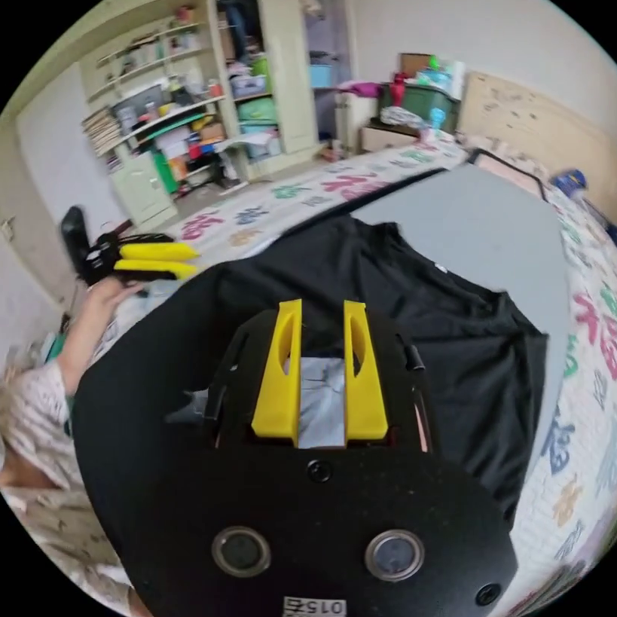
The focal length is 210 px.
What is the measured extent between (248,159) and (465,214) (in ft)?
8.283

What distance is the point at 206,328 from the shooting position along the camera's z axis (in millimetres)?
310

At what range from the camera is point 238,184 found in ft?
6.811

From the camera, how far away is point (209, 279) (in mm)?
372

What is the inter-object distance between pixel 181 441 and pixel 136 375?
14.4 centimetres

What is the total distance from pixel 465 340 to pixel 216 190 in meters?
2.735

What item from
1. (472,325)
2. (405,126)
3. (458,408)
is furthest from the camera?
(405,126)

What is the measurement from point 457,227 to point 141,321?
70.8 centimetres

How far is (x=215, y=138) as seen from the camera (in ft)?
5.719

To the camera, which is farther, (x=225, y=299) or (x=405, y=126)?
(x=405, y=126)

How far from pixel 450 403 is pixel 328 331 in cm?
18.0

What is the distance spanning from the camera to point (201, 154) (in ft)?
6.262

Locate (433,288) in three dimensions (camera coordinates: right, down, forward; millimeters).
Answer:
(195, -31, 297)

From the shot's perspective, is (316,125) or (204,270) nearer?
(204,270)

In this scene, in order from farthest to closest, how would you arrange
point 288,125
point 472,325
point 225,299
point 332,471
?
point 288,125
point 225,299
point 472,325
point 332,471

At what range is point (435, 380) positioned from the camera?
216 millimetres

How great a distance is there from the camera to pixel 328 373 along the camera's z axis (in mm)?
248

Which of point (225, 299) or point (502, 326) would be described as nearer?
point (502, 326)

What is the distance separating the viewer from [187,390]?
251 mm

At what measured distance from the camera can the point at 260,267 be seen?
37.4cm

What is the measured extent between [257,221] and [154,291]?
0.301 m

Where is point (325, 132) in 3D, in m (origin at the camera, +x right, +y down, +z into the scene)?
(0.211, -2.474, 2.395)

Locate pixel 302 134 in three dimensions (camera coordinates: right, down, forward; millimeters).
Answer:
(-105, -2171, 2141)
